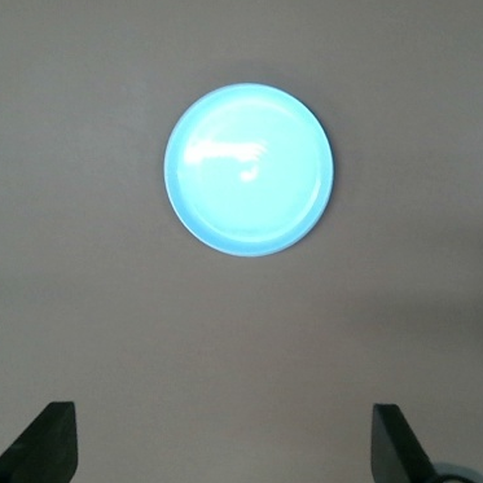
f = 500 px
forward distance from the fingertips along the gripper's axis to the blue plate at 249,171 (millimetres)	408
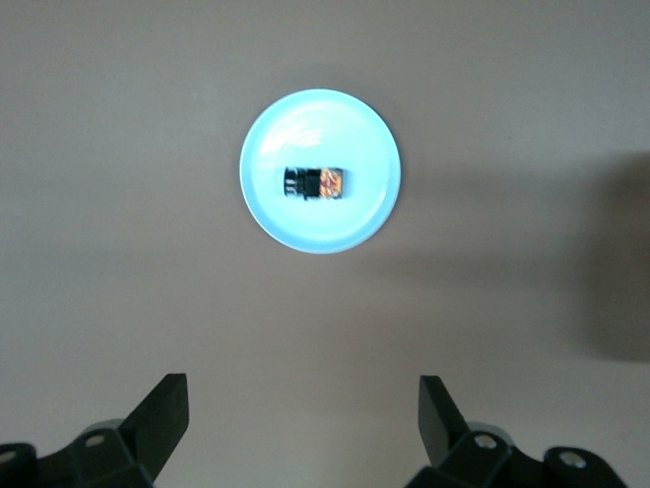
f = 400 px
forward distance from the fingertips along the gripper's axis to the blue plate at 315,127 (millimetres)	308
